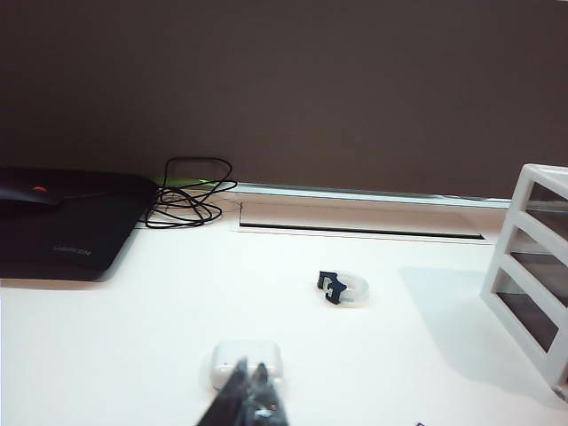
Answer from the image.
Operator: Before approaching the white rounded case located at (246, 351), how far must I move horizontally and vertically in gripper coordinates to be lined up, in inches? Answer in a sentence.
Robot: The sideways and vertical offset from the gripper's axis to the white rounded case located at (246, 351) is 1.1 inches left and 6.8 inches down.
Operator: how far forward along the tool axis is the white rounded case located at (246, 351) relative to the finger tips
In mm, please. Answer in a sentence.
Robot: Counting only the direction the gripper points, the white rounded case located at (246, 351) is ahead of the jaw tips by 164 millimeters.
